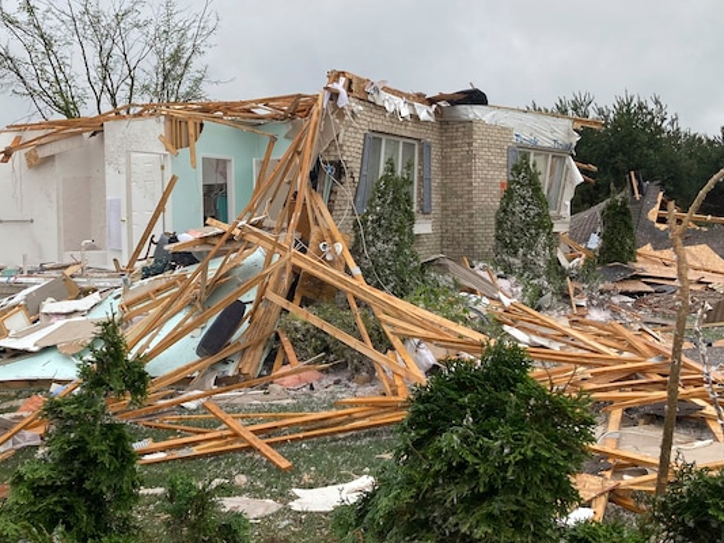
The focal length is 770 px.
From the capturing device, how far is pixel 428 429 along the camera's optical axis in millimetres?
2306

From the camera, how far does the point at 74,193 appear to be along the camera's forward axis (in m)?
16.8

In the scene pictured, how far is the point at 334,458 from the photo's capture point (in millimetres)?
6354

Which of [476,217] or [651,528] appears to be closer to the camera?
[651,528]

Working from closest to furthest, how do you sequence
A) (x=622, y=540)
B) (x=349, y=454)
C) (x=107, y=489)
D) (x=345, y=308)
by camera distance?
(x=622, y=540) < (x=107, y=489) < (x=349, y=454) < (x=345, y=308)

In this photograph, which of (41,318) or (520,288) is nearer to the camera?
(41,318)

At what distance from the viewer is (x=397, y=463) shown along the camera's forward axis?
92.8 inches

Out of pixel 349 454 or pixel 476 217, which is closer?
pixel 349 454

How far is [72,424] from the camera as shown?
2.66 meters

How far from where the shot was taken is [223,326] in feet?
30.8

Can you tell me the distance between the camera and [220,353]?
9179 millimetres

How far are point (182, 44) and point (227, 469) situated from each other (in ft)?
90.4

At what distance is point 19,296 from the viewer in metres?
11.9

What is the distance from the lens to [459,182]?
50.1 feet

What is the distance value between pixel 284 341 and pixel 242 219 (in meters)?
2.24

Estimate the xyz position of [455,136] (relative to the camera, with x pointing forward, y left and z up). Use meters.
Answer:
(15.27, -1.83, 2.66)

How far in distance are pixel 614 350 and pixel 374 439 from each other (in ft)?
10.4

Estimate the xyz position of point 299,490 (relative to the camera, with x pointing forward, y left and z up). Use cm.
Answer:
(563, 46, -159)

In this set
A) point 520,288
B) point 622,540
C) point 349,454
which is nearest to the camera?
point 622,540

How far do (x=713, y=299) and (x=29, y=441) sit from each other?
12.3 meters

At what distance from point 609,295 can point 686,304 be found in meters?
14.5

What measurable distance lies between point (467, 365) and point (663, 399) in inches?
199

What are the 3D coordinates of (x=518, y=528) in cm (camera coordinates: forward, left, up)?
(208, -41, -68)
